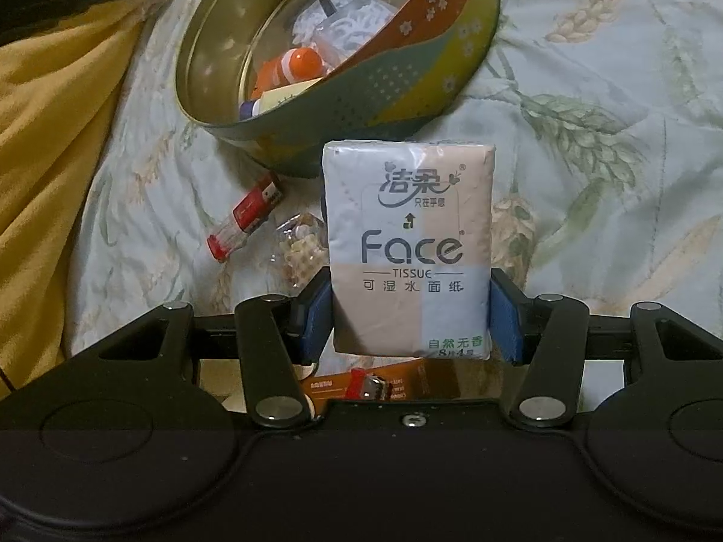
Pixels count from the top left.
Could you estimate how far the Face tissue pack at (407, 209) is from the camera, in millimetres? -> 119 millimetres
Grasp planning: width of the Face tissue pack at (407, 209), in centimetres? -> 4.6 centimetres
